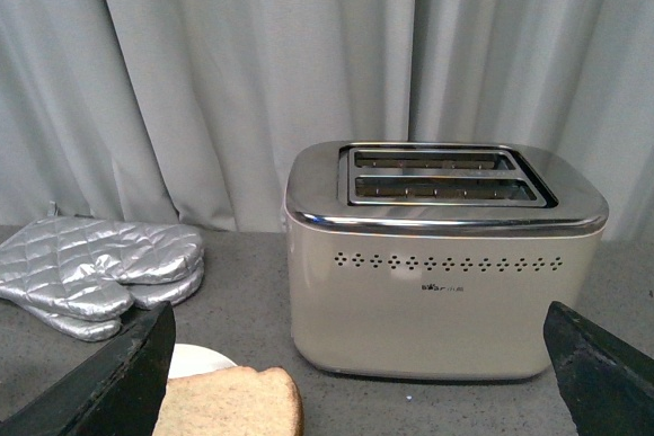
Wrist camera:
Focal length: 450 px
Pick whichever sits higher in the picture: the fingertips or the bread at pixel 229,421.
the fingertips
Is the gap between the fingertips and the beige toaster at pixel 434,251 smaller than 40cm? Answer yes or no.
yes
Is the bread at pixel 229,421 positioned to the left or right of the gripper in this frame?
left
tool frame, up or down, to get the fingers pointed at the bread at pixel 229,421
down
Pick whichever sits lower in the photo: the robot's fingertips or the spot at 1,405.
the spot at 1,405
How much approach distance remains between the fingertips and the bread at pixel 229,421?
14.7cm
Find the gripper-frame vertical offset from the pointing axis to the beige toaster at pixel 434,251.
down: 11.8cm
